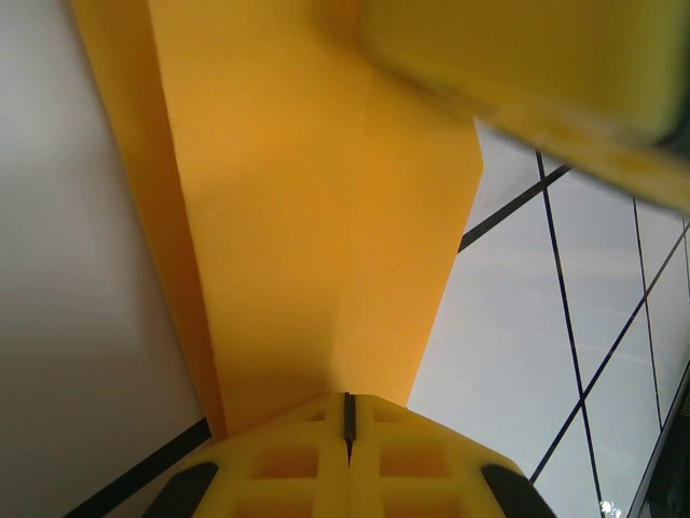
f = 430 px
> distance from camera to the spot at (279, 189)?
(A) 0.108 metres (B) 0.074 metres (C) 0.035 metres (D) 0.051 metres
B
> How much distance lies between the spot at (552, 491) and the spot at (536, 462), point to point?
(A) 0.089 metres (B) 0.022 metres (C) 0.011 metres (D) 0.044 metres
B
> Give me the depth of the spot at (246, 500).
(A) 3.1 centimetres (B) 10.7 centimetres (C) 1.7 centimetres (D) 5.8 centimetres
D
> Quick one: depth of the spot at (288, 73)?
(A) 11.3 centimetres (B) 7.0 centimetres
B
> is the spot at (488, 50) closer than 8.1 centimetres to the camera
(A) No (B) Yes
B
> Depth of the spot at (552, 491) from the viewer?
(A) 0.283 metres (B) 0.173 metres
B
